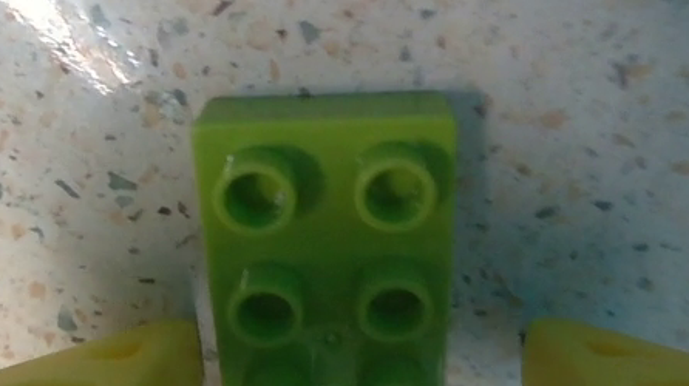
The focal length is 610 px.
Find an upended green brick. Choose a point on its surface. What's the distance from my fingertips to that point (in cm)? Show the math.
Where the fingertips would meet: at (360, 348), depth: about 9.3 cm
Upended green brick: at (329, 190), depth: about 7.4 cm
Forward = object depth - fingertip depth = 7.4 - 9.3 = -1.9 cm
Right of the fingertips: about -0.4 cm
Down from the fingertips: about -2.6 cm
Distance = sqrt(forward^2 + right^2 + down^2) = sqrt((-1.9)^2 + (-0.4)^2 + (-2.6)^2) = 3.2 cm
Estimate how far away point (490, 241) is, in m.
0.088
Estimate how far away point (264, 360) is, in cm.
8.1
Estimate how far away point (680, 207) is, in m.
0.088
